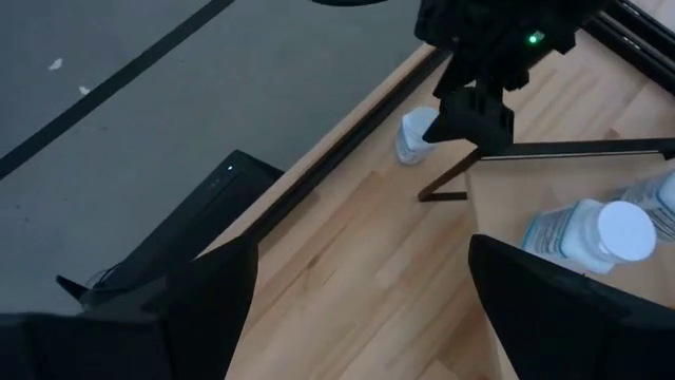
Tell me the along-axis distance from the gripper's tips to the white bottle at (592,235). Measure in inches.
4.0 in ahead.
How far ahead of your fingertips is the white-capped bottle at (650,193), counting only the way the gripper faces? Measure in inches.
6.1 in in the pointing direction.
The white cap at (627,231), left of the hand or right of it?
Right.
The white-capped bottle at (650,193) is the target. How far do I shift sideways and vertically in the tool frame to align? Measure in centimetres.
To line the gripper up with the white-capped bottle at (650,193) in its own frame, it should move 23.4 cm to the right and 3.6 cm down.
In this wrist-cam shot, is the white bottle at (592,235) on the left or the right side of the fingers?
right
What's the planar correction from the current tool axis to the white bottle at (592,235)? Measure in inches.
Aligning the claw with the white bottle at (592,235) in the gripper's own frame takes 6.1 in to the right and 1.8 in down.
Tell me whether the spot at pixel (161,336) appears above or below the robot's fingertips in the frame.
In the frame, the spot at pixel (161,336) is below the robot's fingertips.
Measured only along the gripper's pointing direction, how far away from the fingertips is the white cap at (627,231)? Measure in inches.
4.0 in along the approach axis.
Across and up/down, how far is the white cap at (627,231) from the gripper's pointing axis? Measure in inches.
To center the white cap at (627,231) on the tool axis, the gripper moves 6.9 in to the right and 1.7 in down.
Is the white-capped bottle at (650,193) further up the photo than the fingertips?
Yes.
